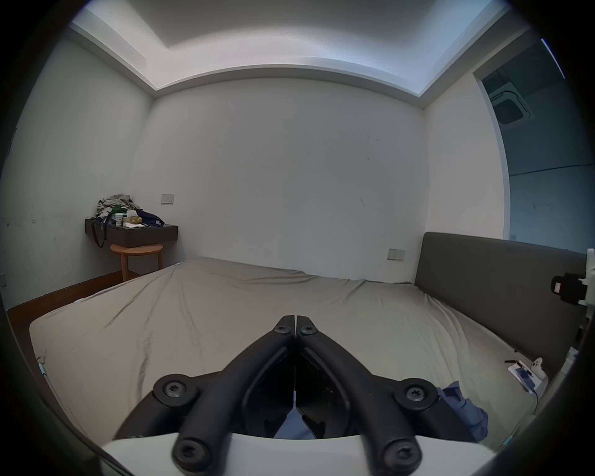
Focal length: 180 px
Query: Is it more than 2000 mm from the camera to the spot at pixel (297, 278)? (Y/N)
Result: N
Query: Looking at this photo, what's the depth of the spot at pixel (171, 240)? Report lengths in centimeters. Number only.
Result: 133.7
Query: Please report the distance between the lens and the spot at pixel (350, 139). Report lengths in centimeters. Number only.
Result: 132.7
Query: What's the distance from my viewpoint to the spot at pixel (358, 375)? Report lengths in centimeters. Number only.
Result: 5.1
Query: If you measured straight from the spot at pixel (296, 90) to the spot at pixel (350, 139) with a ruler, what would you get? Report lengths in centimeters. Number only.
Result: 74.0
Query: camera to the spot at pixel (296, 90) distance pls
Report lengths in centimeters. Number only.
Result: 129.1
